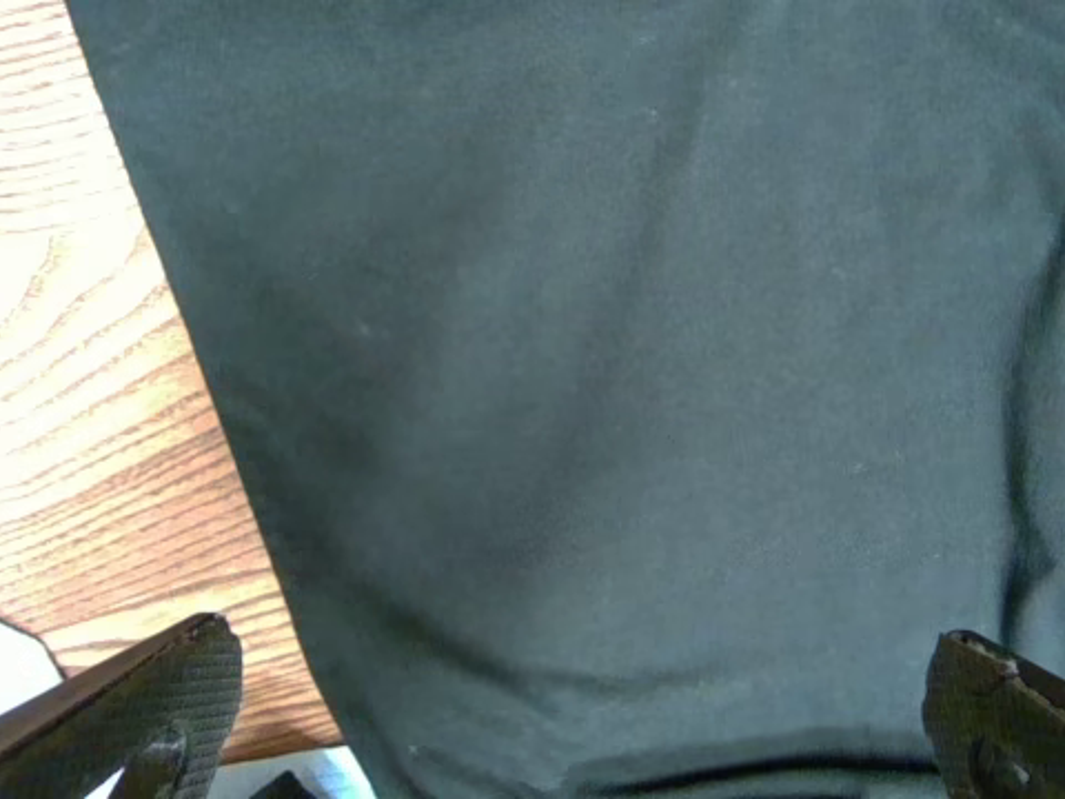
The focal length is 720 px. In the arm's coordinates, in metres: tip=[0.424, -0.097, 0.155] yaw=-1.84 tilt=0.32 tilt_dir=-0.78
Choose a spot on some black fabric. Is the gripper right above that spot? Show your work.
Black fabric: pixel (742, 314)
Going straight down, the gripper lands at: (510, 417)
Error right in the image ≈ 0.084 m
Error up in the image ≈ 0.036 m
Image right, in the arm's axes = (cos(yaw), sin(yaw)) = (cos(-1.84), sin(-1.84)) = (-0.266, -0.964)
Image up, in the arm's axes = (-sin(yaw), cos(yaw)) = (0.964, -0.266)
Move = error right * image right + error up * image up = 0.084 * (-0.266, -0.964) + 0.036 * (0.964, -0.266) = (0.012, -0.091) m
Target = tip + move = (0.424, -0.097) + (0.012, -0.091) = (0.436, -0.188) m
Distance to move = sqrt(0.012^2 + (-0.091)^2) = 0.092 m
Lined up (within 0.02 m)? 0.092 >= 0.02, so no
